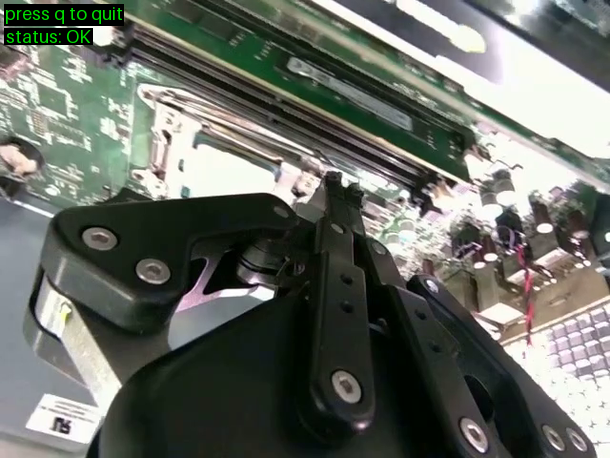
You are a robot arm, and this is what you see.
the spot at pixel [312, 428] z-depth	2.4 inches
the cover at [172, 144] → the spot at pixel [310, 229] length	3.7 inches
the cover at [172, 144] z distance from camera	7.0 inches
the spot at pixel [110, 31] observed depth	5.2 inches
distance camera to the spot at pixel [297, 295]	3.5 inches
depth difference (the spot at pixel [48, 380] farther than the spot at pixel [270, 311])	4.4 inches
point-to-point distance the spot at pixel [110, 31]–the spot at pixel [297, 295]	4.6 inches
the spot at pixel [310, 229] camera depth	4.9 inches
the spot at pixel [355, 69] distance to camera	5.5 inches
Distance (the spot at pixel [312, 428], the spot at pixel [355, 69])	4.8 inches
